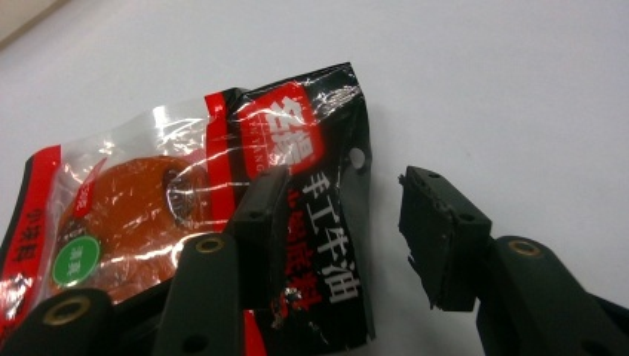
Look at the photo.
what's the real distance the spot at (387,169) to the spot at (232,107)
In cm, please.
7.5
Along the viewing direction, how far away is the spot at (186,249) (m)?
0.067
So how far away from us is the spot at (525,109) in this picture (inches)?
6.2
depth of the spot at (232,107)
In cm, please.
14.2
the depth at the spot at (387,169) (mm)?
147
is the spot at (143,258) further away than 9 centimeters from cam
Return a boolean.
true
